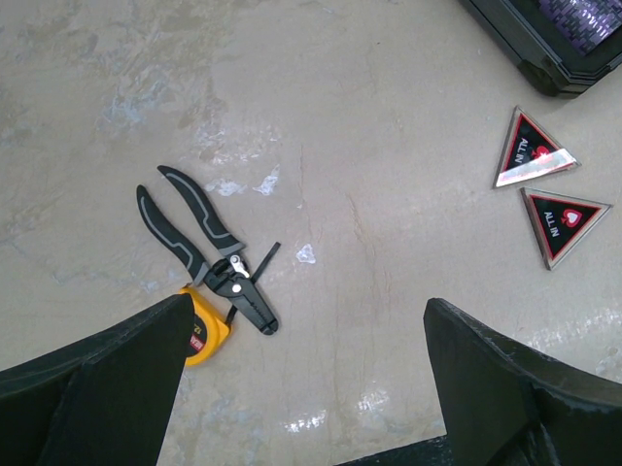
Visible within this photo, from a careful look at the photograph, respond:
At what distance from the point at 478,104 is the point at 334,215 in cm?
15.2

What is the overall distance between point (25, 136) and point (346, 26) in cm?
31.7

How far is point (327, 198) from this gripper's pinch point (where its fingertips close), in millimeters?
222

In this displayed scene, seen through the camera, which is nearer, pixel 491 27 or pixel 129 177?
pixel 491 27

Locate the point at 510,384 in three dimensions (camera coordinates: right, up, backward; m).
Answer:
(0.038, -0.029, -0.078)

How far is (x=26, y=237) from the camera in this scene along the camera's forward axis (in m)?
0.405

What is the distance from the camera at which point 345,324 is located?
0.358 meters

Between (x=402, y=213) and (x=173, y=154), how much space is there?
0.694 feet

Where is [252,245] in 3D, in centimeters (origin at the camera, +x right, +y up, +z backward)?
(-5.1, -1.1, -37.2)

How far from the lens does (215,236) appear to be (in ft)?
1.198

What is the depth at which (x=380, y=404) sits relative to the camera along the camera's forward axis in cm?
35.3

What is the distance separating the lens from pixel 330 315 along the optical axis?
0.360 meters

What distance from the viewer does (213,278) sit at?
36.8 centimetres

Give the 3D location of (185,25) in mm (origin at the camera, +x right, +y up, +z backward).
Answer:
(-114, 189, -386)

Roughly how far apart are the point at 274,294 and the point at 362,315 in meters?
0.078

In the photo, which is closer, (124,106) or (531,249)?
(531,249)

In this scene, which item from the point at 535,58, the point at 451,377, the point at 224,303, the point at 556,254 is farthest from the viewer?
the point at 224,303

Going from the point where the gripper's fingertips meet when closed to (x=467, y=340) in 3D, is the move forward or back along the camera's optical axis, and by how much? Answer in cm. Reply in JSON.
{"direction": "back", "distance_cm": 4.6}

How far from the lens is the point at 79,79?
40.0 centimetres

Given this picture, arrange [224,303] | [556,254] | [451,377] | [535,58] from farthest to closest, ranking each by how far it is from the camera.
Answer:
[224,303], [556,254], [535,58], [451,377]

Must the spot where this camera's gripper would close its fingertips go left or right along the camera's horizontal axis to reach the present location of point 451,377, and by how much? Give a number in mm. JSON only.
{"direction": "right", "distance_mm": 40}

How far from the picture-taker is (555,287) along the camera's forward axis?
33.3 cm

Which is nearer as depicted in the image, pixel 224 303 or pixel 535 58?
pixel 535 58

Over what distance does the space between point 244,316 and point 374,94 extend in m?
0.223

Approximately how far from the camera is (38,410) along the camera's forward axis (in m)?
0.070

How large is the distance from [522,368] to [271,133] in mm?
321

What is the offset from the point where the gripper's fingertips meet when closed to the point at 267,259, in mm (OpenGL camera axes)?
(-36, 2, -219)
